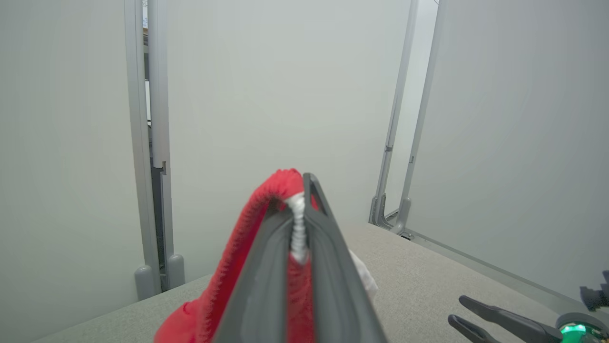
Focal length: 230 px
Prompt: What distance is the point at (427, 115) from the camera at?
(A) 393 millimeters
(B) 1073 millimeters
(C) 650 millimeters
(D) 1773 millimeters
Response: (B) 1073 millimeters

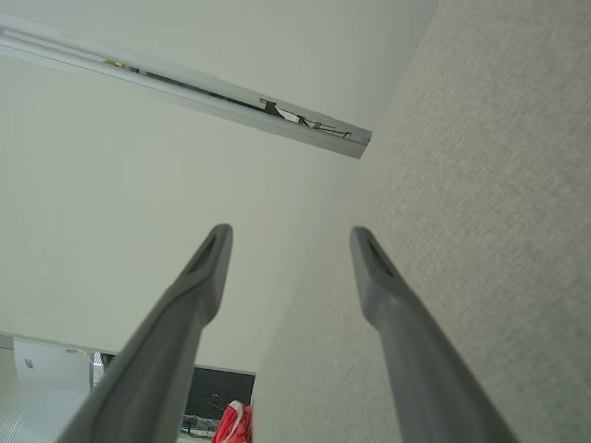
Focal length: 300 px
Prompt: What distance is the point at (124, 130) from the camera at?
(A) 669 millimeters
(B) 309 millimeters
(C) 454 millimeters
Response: (A) 669 millimeters

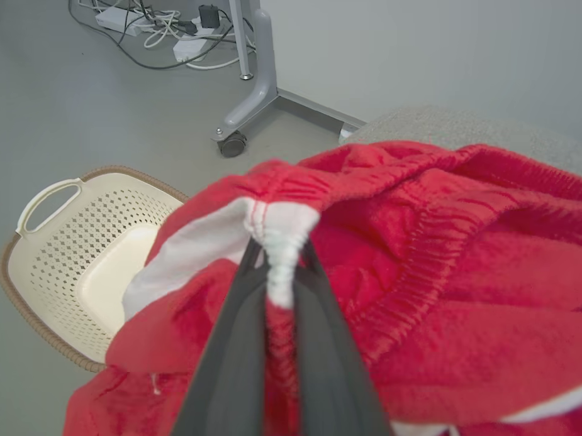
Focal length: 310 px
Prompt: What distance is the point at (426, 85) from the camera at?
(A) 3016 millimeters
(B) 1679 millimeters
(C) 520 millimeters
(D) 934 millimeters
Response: (C) 520 millimeters

